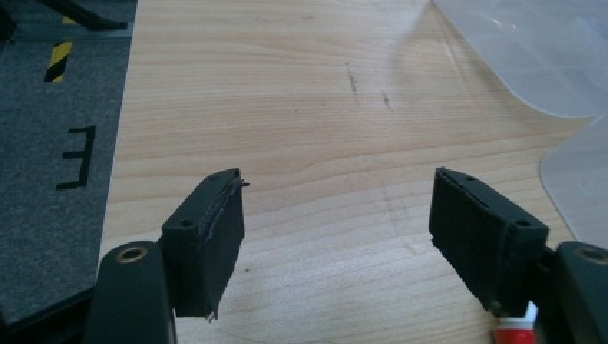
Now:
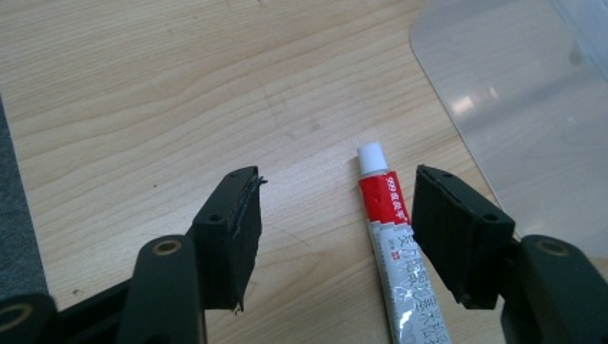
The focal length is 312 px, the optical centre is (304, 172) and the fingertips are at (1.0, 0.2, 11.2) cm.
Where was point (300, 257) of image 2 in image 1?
out of view
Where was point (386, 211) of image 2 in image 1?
out of view
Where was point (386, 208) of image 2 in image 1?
out of view
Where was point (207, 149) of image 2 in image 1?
[314, 242]
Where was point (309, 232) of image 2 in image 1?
out of view
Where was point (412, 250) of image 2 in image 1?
out of view
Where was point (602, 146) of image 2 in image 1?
out of view
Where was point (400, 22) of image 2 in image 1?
[528, 155]
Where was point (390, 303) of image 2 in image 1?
out of view
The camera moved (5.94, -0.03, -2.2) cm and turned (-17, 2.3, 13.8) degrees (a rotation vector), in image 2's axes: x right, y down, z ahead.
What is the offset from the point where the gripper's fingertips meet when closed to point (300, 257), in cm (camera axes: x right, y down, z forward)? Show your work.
Same point in image 1: out of view, so can't triangulate
Depth by eye: about 17.3 cm
Right of the camera = (x - centre x) * depth / focal length = (300 - 304) * 17.3 / 312 = -0.2 cm
Down from the camera = (y - centre y) * depth / focal length = (257 - 172) * 17.3 / 312 = 4.7 cm
From the fingertips = (right, down, depth) - fingertips = (-0.2, 4.7, 17.3) - (1.0, 0.2, 11.2) = (-1.2, 4.5, 6.1) cm
Between the fingers? no
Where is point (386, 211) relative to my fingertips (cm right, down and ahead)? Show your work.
Same point in image 1: out of view, so can't triangulate
Depth by eye: about 16.2 cm
Right of the camera = (x - centre x) * depth / focal length = (386 - 304) * 16.2 / 312 = 4.3 cm
Down from the camera = (y - centre y) * depth / focal length = (211 - 172) * 16.2 / 312 = 2.0 cm
From the fingertips = (right, down, depth) - fingertips = (4.3, 2.0, 16.2) - (1.0, 0.2, 11.2) = (3.3, 1.8, 5.0) cm
Between the fingers? no
